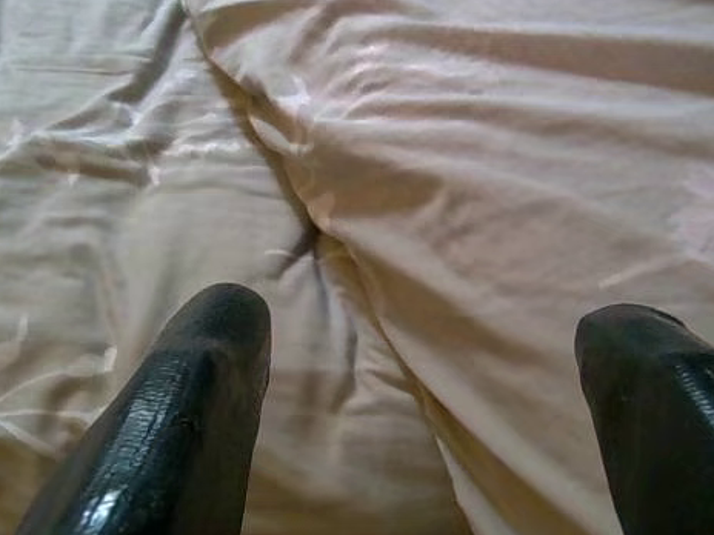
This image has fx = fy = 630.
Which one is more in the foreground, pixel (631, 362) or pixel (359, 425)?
pixel (631, 362)
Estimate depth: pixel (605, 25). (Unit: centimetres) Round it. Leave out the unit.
36
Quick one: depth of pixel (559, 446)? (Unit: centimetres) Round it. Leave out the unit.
25
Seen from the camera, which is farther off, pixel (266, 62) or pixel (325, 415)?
pixel (266, 62)
